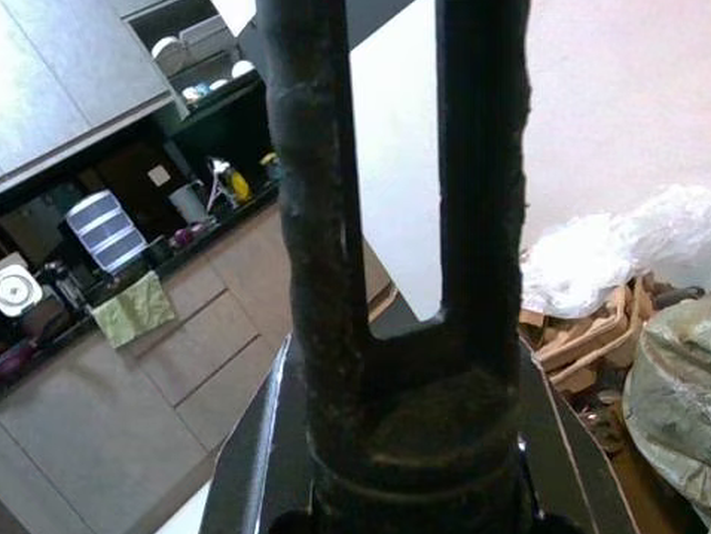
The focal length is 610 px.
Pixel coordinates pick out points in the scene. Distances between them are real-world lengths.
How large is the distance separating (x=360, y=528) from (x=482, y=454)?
15 mm

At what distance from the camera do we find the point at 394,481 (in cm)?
6.2

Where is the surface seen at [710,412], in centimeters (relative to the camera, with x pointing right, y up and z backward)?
(42.5, -17.5, -71.7)

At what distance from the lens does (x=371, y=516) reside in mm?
63

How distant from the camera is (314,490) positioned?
66mm

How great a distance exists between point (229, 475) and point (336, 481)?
1.5 cm

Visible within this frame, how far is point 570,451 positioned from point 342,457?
0.095ft

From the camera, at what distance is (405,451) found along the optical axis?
6.2 centimetres

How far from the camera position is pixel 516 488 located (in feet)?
0.21

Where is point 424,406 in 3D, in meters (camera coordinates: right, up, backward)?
(0.007, -0.015, -0.064)

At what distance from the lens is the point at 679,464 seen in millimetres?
765

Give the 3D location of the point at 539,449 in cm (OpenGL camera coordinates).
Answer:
(2.2, -2.2, -7.1)

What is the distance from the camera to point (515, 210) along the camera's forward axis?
2.61 inches

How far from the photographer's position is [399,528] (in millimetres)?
63

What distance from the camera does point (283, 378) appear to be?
0.259ft
